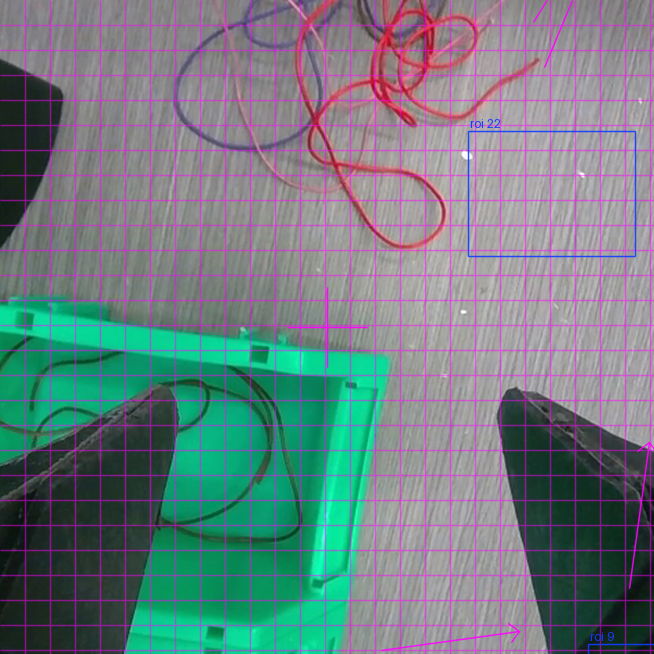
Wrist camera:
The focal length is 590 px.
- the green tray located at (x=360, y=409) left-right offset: Right by 4 mm.
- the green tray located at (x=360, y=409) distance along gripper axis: 63 mm.
